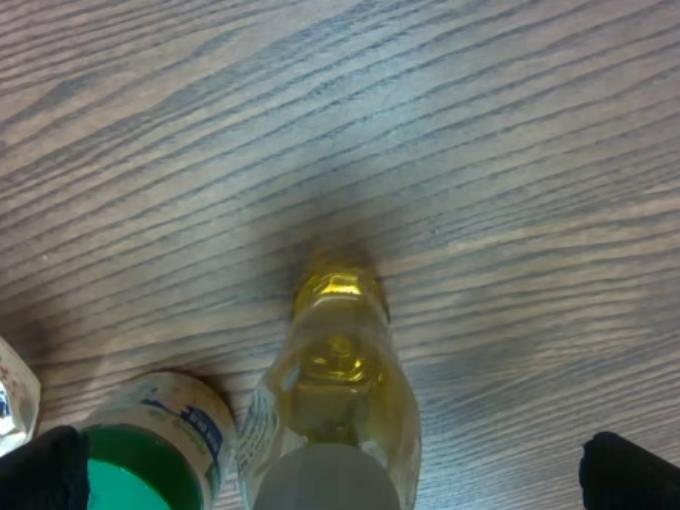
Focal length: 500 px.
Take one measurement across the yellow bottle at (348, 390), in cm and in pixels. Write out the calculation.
True size ≈ 3.8 cm
Opposite edges: (258, 383), (413, 396)
Size in pixels = √((413 − 258)² + (396 − 383)²) = 156 px
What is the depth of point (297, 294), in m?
0.229
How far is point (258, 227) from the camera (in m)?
0.234
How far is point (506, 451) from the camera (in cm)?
25.0
